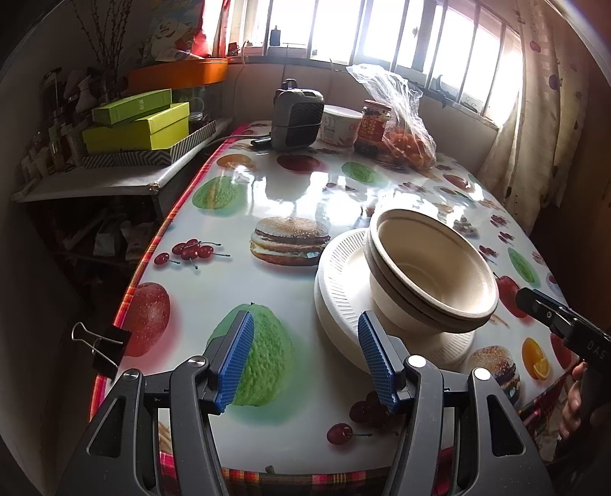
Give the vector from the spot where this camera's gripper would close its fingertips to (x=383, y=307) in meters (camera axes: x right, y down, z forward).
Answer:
(0.065, 0.006, 0.049)

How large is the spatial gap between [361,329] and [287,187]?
28.4 cm

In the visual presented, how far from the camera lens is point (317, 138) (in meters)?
0.56

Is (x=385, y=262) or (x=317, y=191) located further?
(x=317, y=191)

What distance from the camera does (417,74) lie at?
0.58 m

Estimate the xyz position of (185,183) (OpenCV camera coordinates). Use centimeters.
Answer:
(-27.2, -16.7, 47.1)

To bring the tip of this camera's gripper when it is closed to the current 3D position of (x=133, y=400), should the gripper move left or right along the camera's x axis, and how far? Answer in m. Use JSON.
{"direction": "left", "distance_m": 0.057}

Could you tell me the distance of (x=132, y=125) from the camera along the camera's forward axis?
322 mm

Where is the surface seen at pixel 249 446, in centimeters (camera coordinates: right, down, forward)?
(-3.8, 13.4, 12.2)

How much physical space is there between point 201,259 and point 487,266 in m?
0.29

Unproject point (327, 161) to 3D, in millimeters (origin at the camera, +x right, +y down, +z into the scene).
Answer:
(47, -192, 447)

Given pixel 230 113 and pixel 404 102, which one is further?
pixel 230 113

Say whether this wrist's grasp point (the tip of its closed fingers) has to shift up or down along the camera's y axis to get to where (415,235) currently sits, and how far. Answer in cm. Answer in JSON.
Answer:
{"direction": "up", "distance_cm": 5.6}

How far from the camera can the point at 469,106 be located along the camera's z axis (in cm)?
60.5

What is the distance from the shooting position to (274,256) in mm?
250

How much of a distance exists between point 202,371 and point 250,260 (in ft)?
0.58

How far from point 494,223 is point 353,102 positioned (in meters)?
0.57

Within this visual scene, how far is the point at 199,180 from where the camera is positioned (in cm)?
34.5

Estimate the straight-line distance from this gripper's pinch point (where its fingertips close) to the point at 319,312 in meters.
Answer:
0.06

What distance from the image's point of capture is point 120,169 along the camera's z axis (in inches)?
14.81

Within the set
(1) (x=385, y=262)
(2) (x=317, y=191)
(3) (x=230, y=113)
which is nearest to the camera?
(1) (x=385, y=262)

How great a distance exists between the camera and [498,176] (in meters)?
0.65

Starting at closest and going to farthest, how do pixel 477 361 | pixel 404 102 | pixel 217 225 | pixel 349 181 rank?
pixel 477 361
pixel 217 225
pixel 349 181
pixel 404 102

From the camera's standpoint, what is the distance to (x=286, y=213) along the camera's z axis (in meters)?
0.30

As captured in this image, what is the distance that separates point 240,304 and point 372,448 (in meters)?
0.17

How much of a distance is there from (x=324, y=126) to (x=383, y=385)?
0.58 metres
